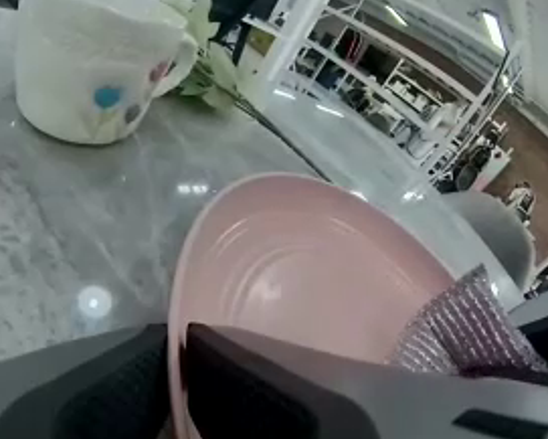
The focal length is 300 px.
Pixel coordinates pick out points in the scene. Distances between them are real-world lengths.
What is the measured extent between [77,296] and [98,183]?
0.070 metres

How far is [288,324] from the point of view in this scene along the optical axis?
0.529ft

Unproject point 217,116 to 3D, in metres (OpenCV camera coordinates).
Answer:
(-0.054, -0.104, 0.295)

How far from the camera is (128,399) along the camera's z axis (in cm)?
7.7

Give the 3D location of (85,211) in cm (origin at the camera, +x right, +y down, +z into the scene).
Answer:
(-9.2, -0.2, 13.2)

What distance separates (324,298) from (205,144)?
148 mm

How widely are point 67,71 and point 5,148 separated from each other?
0.190ft

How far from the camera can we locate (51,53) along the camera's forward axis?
0.108 metres

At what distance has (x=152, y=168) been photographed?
18.3cm

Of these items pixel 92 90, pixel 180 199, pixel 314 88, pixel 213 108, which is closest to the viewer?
pixel 92 90

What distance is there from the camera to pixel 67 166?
5.53 inches

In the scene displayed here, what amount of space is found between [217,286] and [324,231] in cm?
9.7

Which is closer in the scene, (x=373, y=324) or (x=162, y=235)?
(x=162, y=235)

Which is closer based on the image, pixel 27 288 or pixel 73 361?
pixel 73 361

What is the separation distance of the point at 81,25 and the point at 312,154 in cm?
29.4

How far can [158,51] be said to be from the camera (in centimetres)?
14.0

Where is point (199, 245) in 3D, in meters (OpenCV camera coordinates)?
(-0.033, 0.012, 0.136)

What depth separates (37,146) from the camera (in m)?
0.135

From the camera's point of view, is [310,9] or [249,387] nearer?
[249,387]

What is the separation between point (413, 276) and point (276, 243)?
0.123 m

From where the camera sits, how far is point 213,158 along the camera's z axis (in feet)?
0.767

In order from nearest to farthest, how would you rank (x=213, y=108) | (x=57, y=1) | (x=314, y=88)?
(x=57, y=1), (x=213, y=108), (x=314, y=88)

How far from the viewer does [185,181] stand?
0.640 ft
